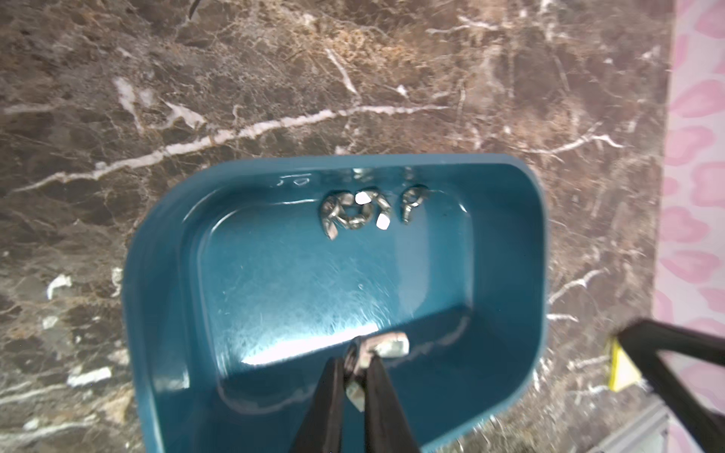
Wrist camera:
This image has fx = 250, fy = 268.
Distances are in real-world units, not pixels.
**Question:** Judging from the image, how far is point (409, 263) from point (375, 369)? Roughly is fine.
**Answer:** 13 cm

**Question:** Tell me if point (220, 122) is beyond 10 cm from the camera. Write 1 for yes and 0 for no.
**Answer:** 1

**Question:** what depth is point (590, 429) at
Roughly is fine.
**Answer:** 35 cm

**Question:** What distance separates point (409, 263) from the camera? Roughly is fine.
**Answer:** 21 cm

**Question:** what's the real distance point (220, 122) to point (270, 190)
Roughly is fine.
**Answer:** 5 cm

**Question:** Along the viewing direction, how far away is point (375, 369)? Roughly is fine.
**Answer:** 8 cm

